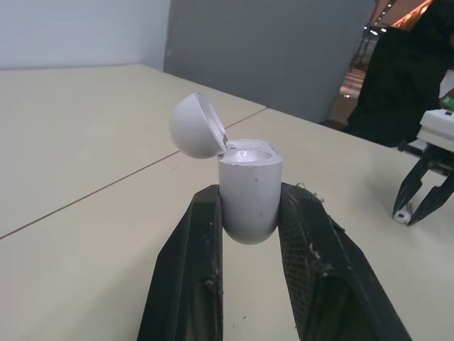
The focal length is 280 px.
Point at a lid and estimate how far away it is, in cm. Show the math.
Location: (197, 131)
Endpoints: (181, 101), (210, 157)
Apparent size = sqrt((210 - 181)^2 + (157 - 101)^2) = 63 px
True size: about 2.0 cm
Distance = focal length * true size / apparent size = 280 * 2.0 / 63 = 8.9 cm
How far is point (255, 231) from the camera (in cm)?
8.5
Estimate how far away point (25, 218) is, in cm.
21.3
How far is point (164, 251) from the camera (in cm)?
6.7
